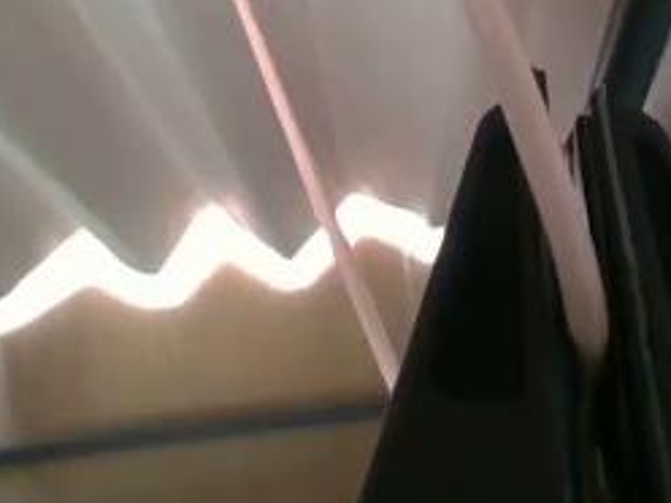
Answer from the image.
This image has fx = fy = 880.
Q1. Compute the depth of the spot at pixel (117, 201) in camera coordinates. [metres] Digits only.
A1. 1.100

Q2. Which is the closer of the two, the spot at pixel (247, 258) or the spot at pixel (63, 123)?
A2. spot at pixel (63, 123)

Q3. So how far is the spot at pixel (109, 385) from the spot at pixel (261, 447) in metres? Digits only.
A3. 0.202

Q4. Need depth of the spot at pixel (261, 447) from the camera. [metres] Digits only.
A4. 1.112

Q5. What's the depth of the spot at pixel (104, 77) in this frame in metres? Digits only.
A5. 0.843

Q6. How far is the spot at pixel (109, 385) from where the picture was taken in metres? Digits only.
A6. 1.158

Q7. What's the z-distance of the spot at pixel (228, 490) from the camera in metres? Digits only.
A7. 1.100

